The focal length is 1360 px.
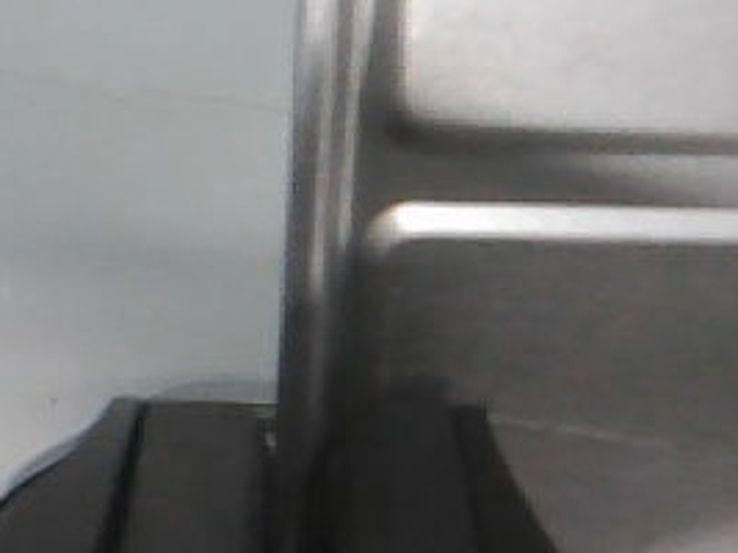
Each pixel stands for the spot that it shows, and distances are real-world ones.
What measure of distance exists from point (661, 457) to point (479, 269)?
1.08 inches

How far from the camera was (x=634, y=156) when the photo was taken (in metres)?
0.137

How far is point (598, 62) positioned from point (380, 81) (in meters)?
0.022

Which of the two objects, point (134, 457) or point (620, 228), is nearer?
point (134, 457)

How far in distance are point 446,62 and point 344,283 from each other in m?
0.024

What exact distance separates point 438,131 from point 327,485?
0.132 feet

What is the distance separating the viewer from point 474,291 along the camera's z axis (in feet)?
0.442

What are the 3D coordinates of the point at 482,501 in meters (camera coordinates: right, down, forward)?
(0.008, 0.016, 0.100)

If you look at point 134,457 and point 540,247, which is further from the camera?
point 540,247

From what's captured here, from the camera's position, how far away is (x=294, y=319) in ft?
0.394

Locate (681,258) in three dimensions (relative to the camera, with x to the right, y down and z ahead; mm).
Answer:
(30, -2, 134)

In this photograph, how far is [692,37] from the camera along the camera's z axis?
0.137 meters

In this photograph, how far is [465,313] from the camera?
13.5 cm

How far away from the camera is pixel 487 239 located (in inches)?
5.22

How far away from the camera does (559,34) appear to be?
0.437 feet

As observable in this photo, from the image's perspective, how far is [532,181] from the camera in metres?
0.136

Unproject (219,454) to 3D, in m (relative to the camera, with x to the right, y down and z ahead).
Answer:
(-0.012, 0.014, 0.106)

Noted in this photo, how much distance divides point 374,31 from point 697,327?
0.142 ft

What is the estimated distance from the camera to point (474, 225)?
5.21 inches

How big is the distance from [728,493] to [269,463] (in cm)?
5.7
